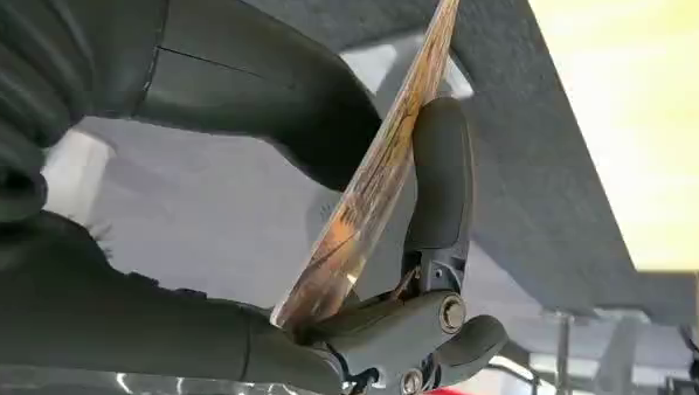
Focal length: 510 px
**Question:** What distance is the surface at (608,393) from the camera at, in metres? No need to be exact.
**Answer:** 3.0

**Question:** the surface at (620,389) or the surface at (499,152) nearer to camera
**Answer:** surface at (499,152)

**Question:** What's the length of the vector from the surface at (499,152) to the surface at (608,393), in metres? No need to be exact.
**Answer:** 2.1

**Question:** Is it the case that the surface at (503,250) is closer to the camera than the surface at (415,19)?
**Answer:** No.

